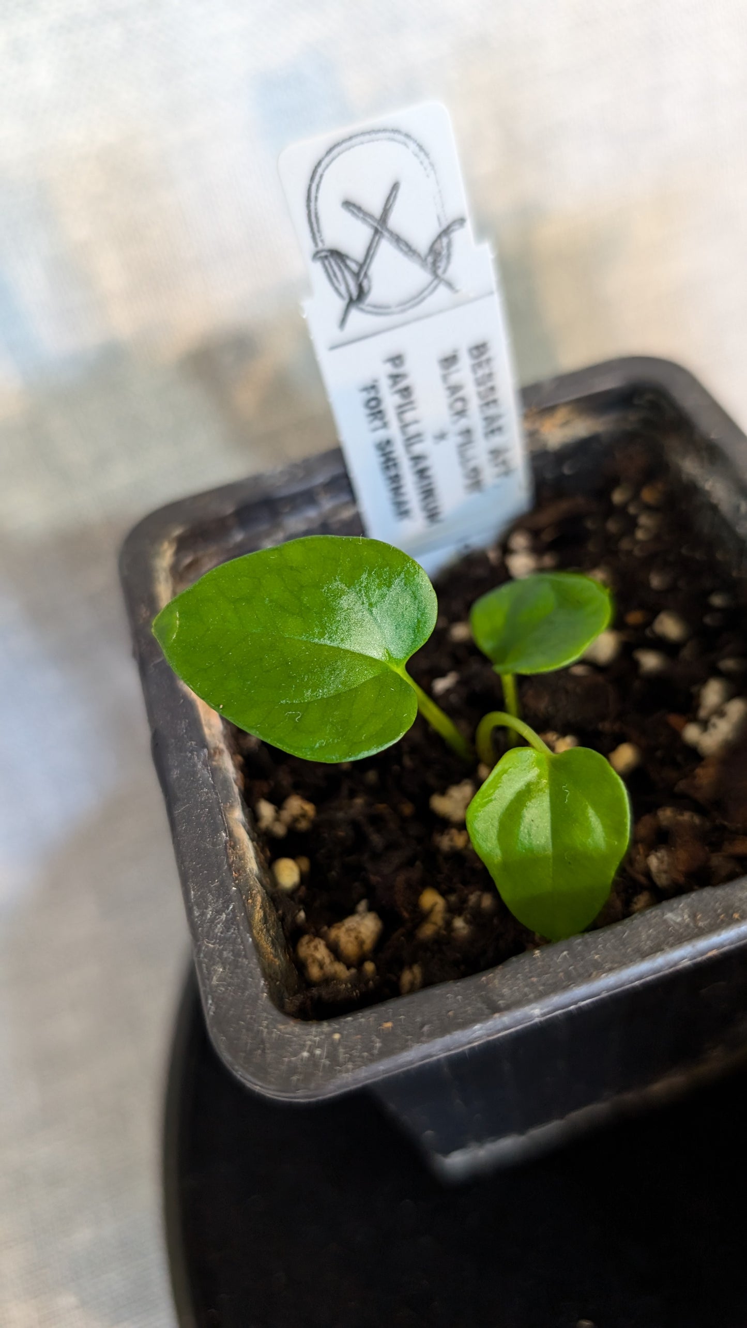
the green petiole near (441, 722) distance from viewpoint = 0.14 meters
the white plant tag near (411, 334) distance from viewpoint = 0.14 meters
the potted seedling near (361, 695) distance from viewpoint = 0.11 meters
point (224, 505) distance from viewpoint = 0.15 meters
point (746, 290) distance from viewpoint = 0.19 meters
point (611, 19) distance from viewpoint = 0.15 meters
